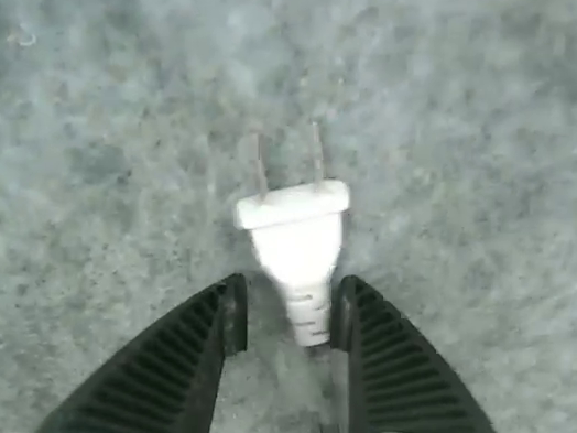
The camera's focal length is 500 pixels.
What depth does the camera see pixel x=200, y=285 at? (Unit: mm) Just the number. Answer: 120
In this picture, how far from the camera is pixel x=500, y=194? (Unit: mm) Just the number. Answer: 120
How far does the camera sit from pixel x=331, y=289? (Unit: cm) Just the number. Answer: 12.2
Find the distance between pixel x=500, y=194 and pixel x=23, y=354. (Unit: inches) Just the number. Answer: 4.8
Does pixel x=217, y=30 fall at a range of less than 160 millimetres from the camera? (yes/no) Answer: yes
